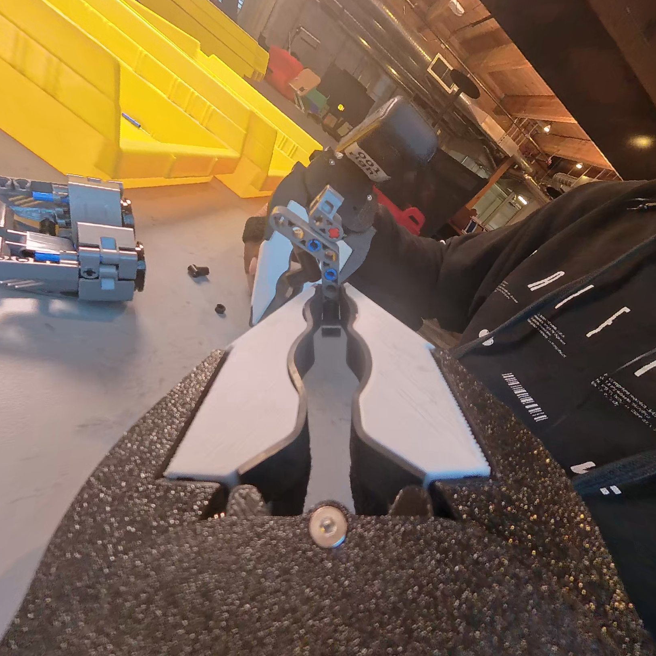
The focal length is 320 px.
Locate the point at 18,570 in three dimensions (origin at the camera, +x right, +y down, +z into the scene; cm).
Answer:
(-9.8, 7.7, 10.8)

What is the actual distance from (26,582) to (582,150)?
22.033 feet

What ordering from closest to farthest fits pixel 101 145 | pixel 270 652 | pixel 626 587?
1. pixel 270 652
2. pixel 626 587
3. pixel 101 145

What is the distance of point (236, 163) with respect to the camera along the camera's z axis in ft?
1.328

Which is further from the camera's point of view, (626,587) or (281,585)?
(626,587)

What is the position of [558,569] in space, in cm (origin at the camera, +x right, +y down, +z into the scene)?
(3.6, 3.8, 5.0)

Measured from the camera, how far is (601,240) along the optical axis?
286 mm

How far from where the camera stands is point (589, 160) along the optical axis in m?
4.654

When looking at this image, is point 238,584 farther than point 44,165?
No

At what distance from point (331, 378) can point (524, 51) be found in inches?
182.51

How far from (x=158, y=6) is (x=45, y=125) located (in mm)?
830

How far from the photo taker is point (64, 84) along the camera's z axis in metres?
0.220

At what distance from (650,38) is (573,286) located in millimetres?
4513

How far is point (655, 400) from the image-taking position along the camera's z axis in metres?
0.194

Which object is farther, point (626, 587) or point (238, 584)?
point (626, 587)

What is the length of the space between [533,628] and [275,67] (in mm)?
3633

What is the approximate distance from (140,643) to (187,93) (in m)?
0.489

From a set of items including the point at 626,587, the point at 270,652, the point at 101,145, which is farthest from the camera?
the point at 101,145

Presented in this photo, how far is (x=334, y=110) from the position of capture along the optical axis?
13.044 feet

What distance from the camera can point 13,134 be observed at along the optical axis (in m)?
0.251

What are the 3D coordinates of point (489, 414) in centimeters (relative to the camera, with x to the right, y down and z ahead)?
(3.8, 2.0, 7.6)

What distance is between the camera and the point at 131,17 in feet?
1.200

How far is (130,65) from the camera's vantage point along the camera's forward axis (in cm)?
38.5
